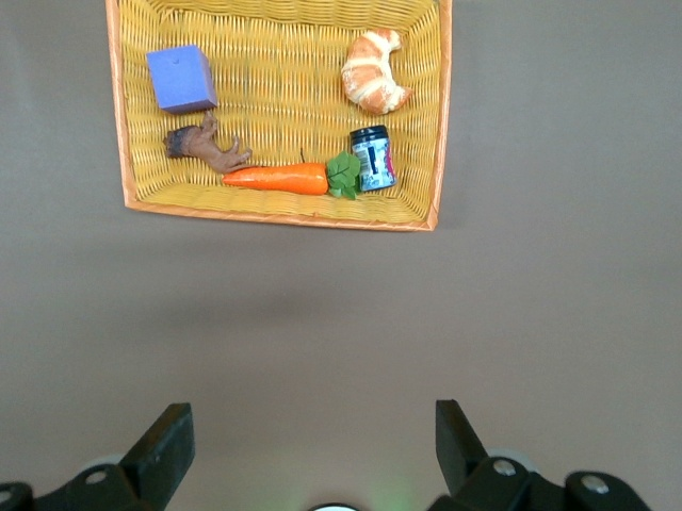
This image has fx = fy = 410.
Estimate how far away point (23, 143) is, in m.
0.555
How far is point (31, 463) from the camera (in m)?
0.636
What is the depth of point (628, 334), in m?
0.622
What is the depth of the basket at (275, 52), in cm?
48.7
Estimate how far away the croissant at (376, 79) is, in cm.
48.6
